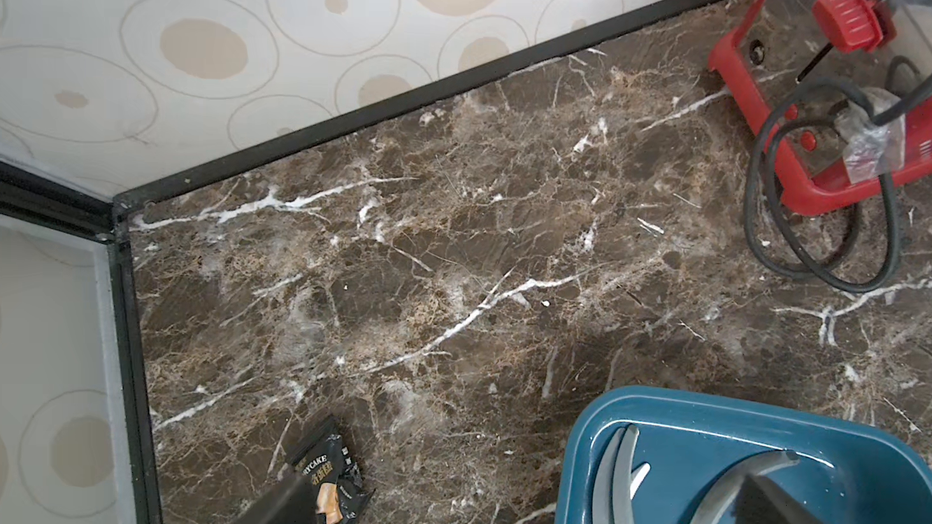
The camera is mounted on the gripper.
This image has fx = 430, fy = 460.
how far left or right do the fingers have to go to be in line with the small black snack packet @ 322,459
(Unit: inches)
left: 6.4
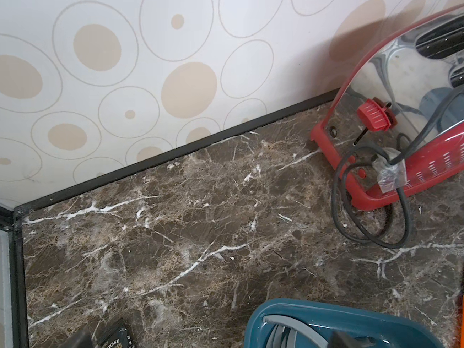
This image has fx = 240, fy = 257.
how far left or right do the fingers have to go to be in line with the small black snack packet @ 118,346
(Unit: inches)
left: 5.5
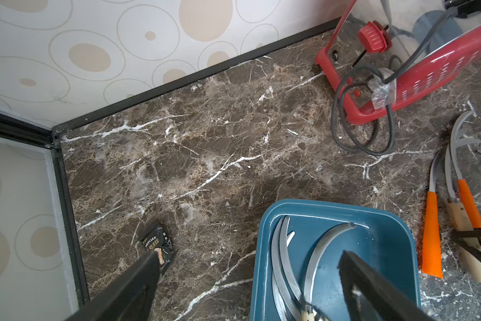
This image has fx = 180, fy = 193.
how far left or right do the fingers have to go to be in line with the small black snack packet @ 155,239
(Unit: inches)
left: 6.8
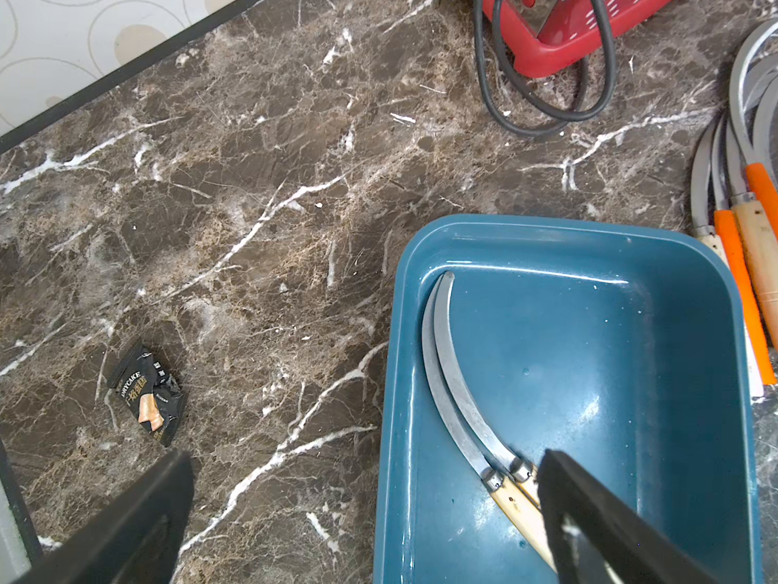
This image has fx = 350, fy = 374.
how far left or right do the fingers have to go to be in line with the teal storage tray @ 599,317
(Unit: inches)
right: 8.3
